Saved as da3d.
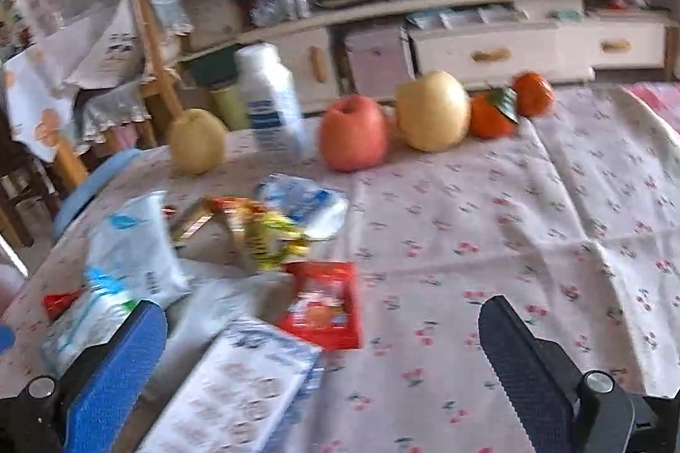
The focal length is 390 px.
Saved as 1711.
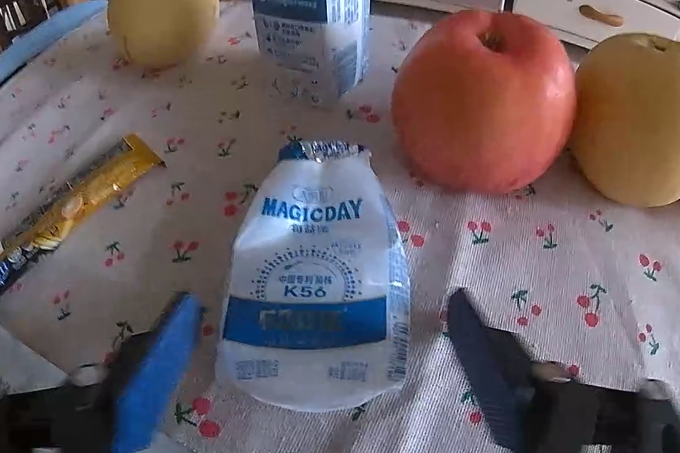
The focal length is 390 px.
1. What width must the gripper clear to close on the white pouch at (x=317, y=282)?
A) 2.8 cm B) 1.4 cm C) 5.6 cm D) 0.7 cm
C
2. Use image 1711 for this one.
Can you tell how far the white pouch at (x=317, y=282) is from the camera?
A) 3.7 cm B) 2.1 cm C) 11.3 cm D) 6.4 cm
C
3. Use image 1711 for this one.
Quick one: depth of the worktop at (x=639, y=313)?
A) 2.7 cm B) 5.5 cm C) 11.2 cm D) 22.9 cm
C
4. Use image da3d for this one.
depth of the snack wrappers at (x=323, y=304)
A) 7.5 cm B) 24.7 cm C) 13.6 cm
B
